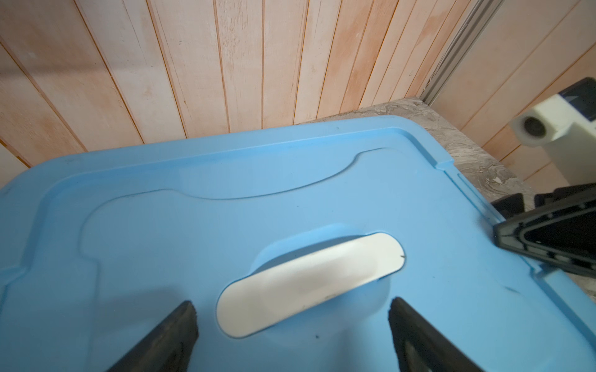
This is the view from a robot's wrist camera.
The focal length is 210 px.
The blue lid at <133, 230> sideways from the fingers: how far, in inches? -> 3.6 to the left
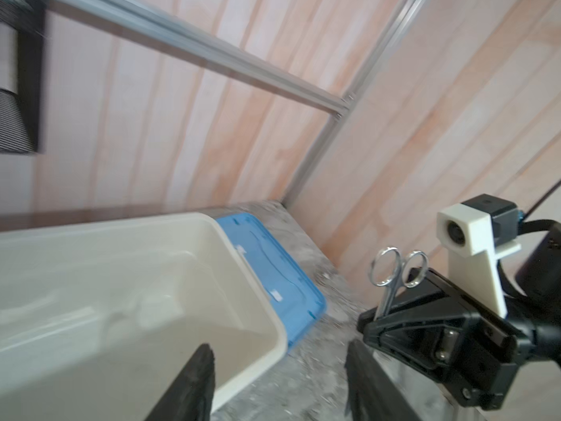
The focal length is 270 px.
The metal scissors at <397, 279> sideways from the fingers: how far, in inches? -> 3.8 to the right
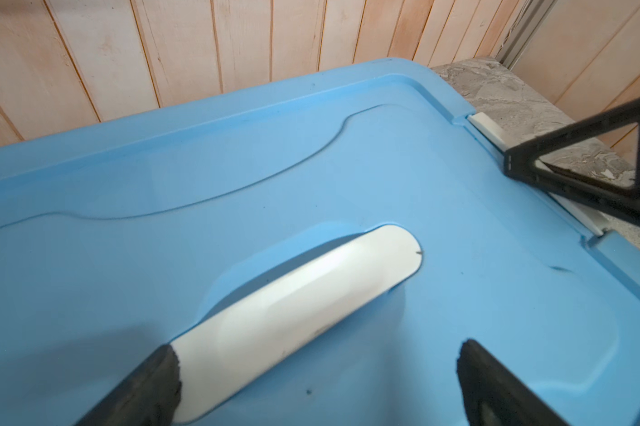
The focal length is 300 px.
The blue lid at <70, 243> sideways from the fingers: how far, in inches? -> 3.8 to the left
